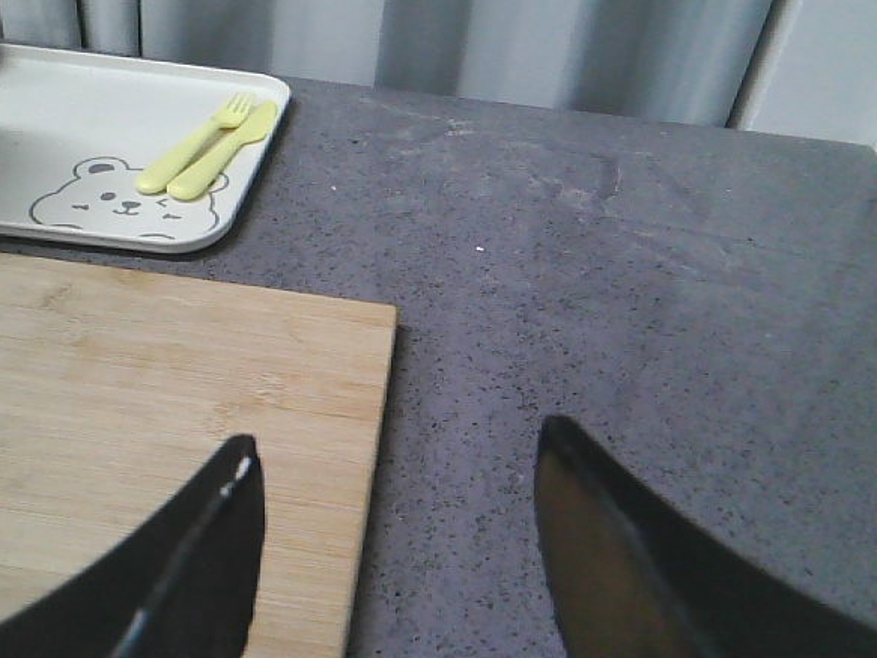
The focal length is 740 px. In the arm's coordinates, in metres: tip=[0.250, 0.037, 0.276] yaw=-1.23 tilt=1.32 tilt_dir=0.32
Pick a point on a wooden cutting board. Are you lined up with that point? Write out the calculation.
Wooden cutting board: at (80, 387)
Spot straight below the gripper: below the image
Gap right in the image ≈ -0.134 m
Gap up in the image ≈ 0.169 m
Image right, in the arm's axes = (cos(yaw), sin(yaw)) = (cos(-1.23), sin(-1.23)) = (0.334, -0.942)
Image up, in the arm's axes = (-sin(yaw), cos(yaw)) = (0.942, 0.334)
Move = gap right × image right + gap up × image up = -0.134 × (0.334, -0.942) + 0.169 × (0.942, 0.334) = (0.114, 0.183) m
Goal = tip + move = (0.250, 0.037) + (0.114, 0.183) = (0.364, 0.220) m
Length of the move = √(0.114² + 0.183²) = 0.216 m
Lined up (within 0.02 m)? 0.216 ≥ 0.02, so no
